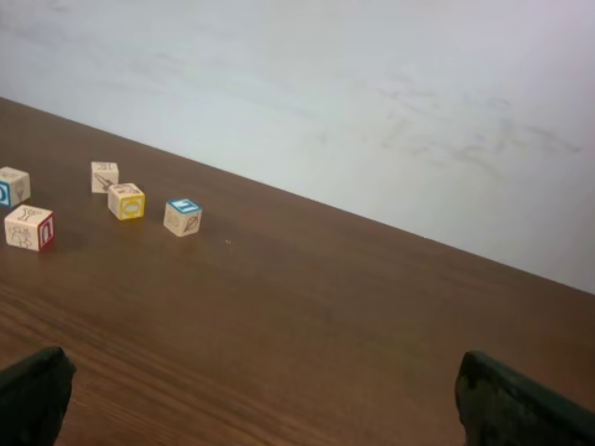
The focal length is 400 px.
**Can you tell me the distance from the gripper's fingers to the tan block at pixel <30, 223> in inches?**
13.5

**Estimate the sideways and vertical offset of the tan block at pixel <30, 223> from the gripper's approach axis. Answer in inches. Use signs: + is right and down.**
-8.4, 3.2

